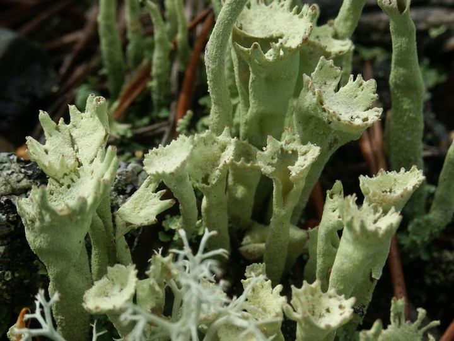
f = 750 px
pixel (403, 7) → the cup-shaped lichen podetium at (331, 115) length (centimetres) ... 1.7
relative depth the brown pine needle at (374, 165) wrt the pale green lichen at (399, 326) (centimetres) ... 3.0
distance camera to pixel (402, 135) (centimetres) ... 9.5
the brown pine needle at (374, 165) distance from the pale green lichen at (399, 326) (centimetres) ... 3.4
